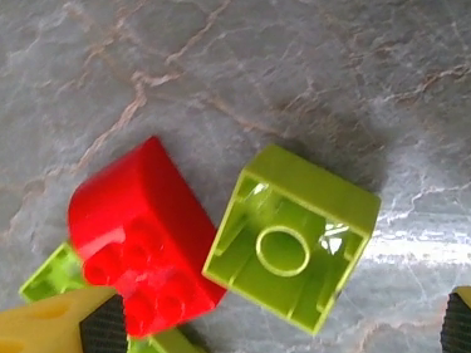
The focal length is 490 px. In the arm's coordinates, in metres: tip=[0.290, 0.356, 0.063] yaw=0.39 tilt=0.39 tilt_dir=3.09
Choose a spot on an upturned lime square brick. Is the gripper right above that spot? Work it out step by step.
Upturned lime square brick: pixel (292, 238)
Spot straight below the gripper: (317, 249)
Gap right in the picture ≈ -0.007 m
Gap up in the picture ≈ 0.001 m
Picture right, in the arm's axes = (cos(yaw), sin(yaw)) = (cos(0.39), sin(0.39)) = (0.925, 0.380)
Picture up, in the arm's axes = (-sin(yaw), cos(yaw)) = (-0.380, 0.925)
Move = gap right × picture right + gap up × picture up = -0.007 × (0.925, 0.380) + 0.001 × (-0.380, 0.925) = (-0.007, -0.002) m
Goal = tip + move = (0.290, 0.356) + (-0.007, -0.002) = (0.283, 0.354) m
Distance to move = √((-0.007)² + (-0.002)²) = 0.007 m
Lined up (within 0.02 m)? 0.007 < 0.02, so yes
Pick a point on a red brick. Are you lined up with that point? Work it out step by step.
Red brick: pixel (142, 231)
Spot straight below the gripper: (317, 249)
Gap right in the picture ≈ -0.047 m
Gap up in the picture ≈ -0.003 m
Picture right, in the arm's axes = (cos(yaw), sin(yaw)) = (cos(0.39), sin(0.39)) = (0.925, 0.380)
Picture up, in the arm's axes = (-sin(yaw), cos(yaw)) = (-0.380, 0.925)
Move = gap right × picture right + gap up × picture up = -0.047 × (0.925, 0.380) + (-0.003) × (-0.380, 0.925) = (-0.042, -0.021) m
Goal = tip + move = (0.290, 0.356) + (-0.042, -0.021) = (0.248, 0.335) m
Distance to move = √((-0.042)² + (-0.021)²) = 0.047 m
Lined up (within 0.02 m)? 0.047 ≥ 0.02, so no
